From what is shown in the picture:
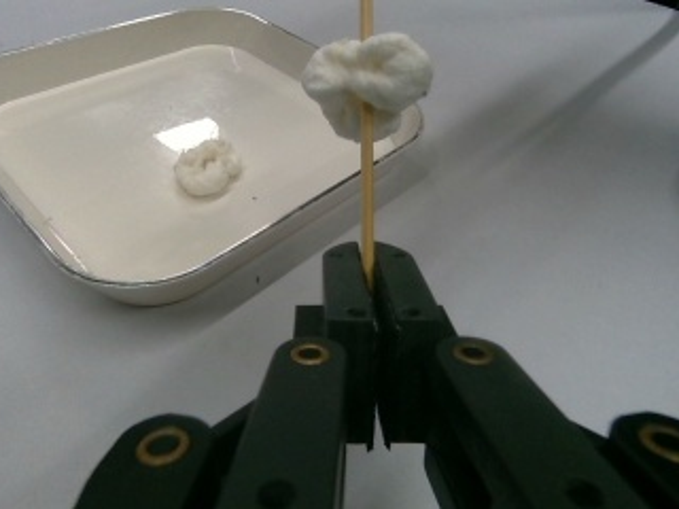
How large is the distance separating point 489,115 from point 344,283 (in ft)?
0.598

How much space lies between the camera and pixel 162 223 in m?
0.154

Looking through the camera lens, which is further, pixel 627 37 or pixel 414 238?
pixel 627 37

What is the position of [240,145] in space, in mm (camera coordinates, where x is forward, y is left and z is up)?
(188, 41, 45)

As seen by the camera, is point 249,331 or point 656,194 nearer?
point 249,331

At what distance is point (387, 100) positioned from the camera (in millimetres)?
84

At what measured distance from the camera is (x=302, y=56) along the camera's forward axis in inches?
8.84

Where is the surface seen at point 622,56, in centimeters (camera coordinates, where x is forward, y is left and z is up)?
(30.6, -18.3, 12.8)

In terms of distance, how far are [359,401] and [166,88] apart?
0.190 metres

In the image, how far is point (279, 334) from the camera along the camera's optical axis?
0.441ft

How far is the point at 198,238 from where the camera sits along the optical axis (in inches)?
5.98

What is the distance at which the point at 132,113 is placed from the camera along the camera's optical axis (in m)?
0.195

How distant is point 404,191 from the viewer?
7.30 inches

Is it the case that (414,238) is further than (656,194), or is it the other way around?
(656,194)

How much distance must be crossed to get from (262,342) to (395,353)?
0.066 m

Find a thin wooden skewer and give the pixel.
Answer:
[368, 160]

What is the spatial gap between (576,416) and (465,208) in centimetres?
8.5

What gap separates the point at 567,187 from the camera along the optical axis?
200mm
